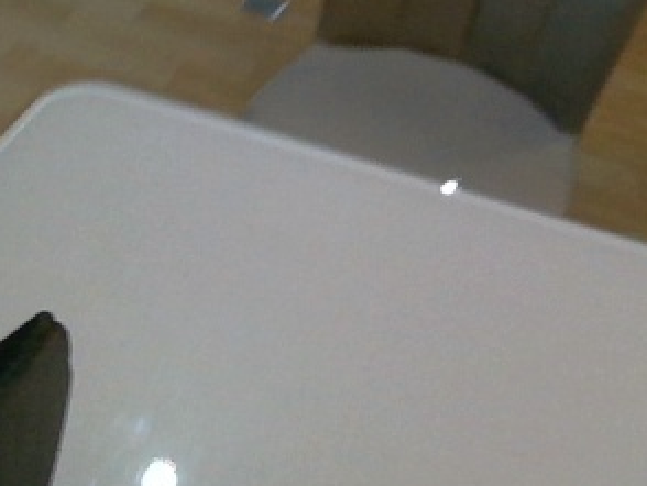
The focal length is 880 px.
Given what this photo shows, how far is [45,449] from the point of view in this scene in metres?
0.095

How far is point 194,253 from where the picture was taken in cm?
58.8

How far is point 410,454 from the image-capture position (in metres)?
0.501

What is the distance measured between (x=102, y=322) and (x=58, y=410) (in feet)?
1.449

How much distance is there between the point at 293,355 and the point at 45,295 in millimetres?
154

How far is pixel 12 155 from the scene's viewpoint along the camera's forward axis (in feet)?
2.060

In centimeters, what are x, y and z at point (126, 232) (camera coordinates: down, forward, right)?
(-0.8, 59.2, -13.2)

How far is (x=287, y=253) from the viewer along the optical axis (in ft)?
1.982

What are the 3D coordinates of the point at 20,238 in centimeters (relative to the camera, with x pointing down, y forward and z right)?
(-0.4, 56.7, -19.4)

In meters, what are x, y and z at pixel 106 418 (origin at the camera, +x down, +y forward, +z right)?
(0.093, 0.479, -0.116)

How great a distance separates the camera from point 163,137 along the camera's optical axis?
0.677 metres

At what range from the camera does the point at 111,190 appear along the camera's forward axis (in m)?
0.619

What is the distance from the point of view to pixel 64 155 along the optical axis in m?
0.639

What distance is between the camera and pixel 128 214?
1.986 ft
